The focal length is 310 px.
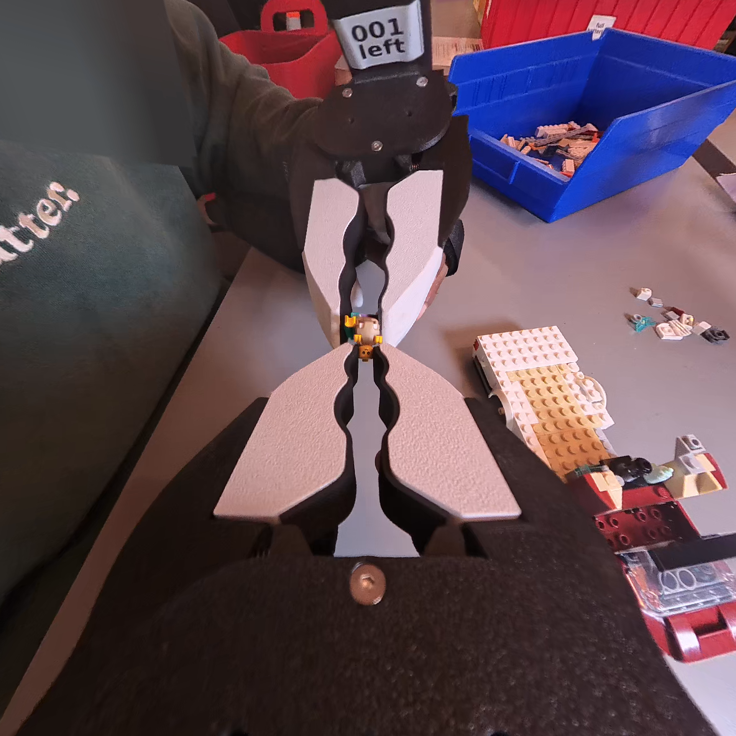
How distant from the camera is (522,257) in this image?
0.319 m

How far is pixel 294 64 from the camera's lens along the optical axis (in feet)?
1.908

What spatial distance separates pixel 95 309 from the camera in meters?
0.182

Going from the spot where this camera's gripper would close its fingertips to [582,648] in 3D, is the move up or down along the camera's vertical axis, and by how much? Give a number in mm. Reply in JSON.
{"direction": "down", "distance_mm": 47}

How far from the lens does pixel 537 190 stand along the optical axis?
1.089ft

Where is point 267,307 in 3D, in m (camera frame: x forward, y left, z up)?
(0.278, 0.090, 0.054)

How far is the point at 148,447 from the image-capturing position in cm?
20.8

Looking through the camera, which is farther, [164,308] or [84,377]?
[164,308]

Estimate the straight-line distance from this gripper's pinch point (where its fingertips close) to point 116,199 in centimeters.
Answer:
19.6

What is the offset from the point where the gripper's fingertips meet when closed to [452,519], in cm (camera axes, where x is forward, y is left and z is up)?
(-8.1, -1.8, -4.0)

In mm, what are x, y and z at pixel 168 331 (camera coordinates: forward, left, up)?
(230, 149, 27)

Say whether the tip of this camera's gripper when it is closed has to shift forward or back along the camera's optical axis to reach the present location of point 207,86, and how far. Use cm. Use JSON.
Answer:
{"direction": "forward", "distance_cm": 13.6}

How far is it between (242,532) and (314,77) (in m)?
0.863

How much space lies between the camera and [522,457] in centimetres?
7.6

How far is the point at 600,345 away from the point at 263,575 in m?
0.300

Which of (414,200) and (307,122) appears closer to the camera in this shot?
(414,200)

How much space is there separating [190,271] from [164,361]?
8.1cm

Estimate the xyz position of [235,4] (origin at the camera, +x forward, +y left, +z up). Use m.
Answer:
(2.328, 0.998, 2.741)

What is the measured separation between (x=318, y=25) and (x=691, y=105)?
2.908 ft

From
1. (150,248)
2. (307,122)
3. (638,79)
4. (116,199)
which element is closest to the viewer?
(116,199)

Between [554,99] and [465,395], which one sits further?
[554,99]

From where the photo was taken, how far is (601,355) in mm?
251

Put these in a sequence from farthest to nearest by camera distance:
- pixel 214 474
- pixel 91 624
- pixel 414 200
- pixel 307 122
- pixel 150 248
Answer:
pixel 307 122
pixel 150 248
pixel 414 200
pixel 214 474
pixel 91 624

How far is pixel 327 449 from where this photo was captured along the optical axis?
7.8cm

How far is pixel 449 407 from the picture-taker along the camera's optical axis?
0.304 feet

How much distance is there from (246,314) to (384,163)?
0.564ft

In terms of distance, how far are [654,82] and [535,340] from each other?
0.482m
